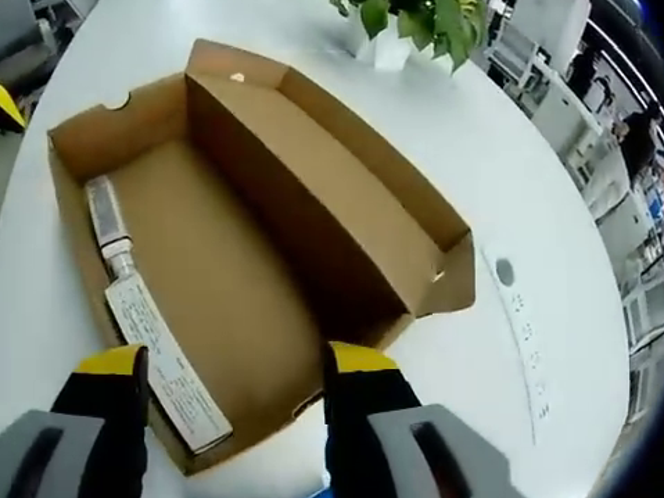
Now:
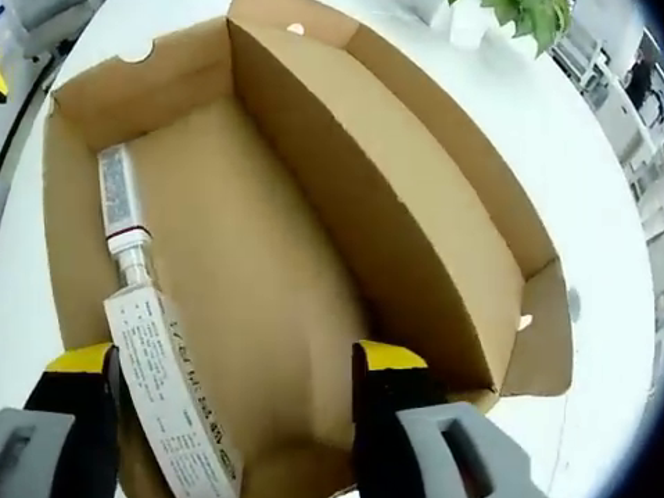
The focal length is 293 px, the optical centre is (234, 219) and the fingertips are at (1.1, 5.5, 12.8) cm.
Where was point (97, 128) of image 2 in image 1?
[84, 162]
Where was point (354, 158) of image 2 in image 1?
[286, 179]
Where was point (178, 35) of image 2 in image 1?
[148, 87]
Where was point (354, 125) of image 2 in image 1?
[281, 152]
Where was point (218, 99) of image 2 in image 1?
[177, 137]
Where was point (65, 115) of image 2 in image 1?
[60, 151]
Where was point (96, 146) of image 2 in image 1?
[82, 177]
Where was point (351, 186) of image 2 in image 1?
[284, 197]
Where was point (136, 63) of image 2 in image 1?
[116, 109]
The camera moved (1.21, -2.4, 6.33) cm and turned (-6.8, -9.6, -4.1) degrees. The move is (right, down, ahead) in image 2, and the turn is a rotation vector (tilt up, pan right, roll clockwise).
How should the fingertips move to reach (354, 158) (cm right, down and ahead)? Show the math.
Match in image 1: (286, 179)
Lens distortion: too large to triangulate
Depth by eye: about 13.3 cm
Right of the camera: about 5.9 cm
Down from the camera: about -3.0 cm
Offset = (right, down, depth) - fingertips = (5.9, -3.0, 13.3) - (1.1, 5.5, 12.8) = (4.8, -8.5, 0.5) cm
If I closed now, would that point be between the fingertips? no
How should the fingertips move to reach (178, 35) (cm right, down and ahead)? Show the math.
Match in image 1: (148, 87)
Lens distortion: noticeable, but triangulation still works here
With the camera's turn undone = (148, 87) rotated by (6.8, 9.6, 4.1) degrees = (207, 43)
Disparity in x = 207 - 178 = 29 px
Pixels from centre = 207 - 234 = -27 px
Depth = (focal length * move right - pixels from centre * move ahead) / disparity = (293 * 1.21 - (-27) * 6.33) / 29 = (354.53 - (-170.91)) / 29 = 525.44 / 29 = 18.1 cm
Right of the camera: about -4.1 cm
Down from the camera: about -13.5 cm
Offset = (right, down, depth) - fingertips = (-4.1, -13.5, 18.1) - (1.1, 5.5, 12.8) = (-5.2, -19.0, 5.3) cm
If I closed now, would that point be between the fingertips? no
